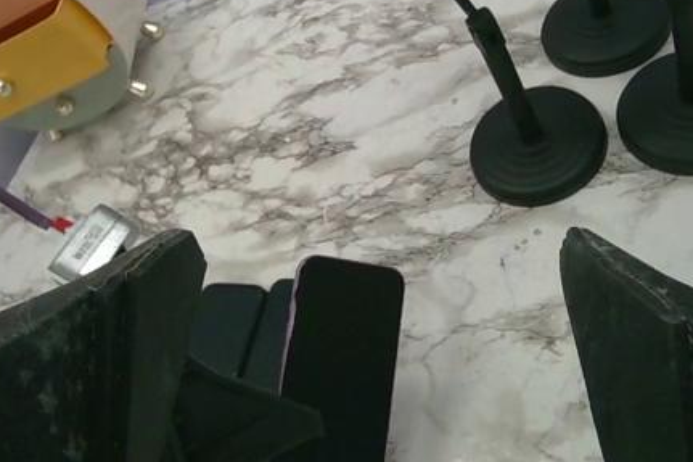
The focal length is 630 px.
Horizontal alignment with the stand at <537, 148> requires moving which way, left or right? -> right
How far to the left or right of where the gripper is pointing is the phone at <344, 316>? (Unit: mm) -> left by 29 millimetres
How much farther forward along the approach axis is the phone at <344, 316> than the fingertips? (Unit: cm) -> 9.8 centimetres
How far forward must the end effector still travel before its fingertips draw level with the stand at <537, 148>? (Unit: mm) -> 250 millimetres
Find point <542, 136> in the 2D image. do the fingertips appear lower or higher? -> lower
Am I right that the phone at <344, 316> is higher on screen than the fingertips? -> no
